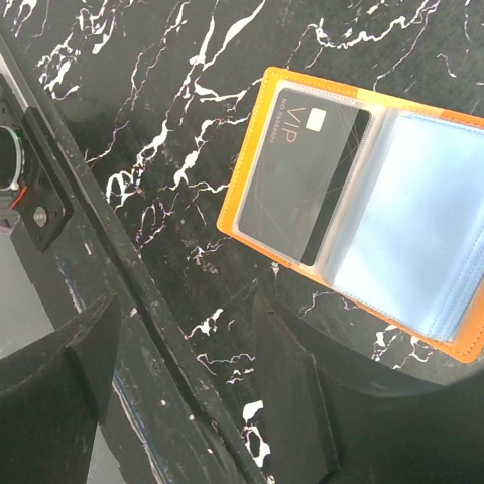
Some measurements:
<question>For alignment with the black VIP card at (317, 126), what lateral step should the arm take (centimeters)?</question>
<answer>Right: 6.9 cm</answer>
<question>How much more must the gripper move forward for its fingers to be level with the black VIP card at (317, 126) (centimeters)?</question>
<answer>About 11.3 cm</answer>
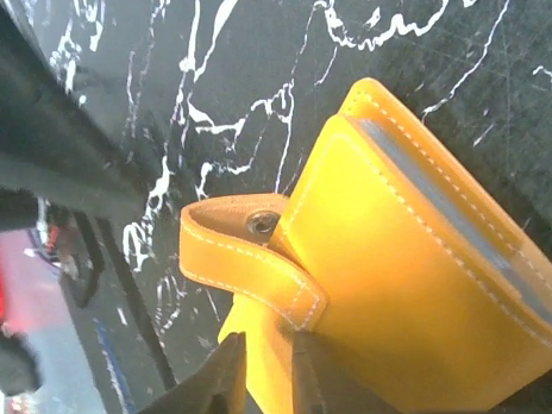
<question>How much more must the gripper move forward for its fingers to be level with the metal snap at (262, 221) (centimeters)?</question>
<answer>About 2.5 cm</answer>
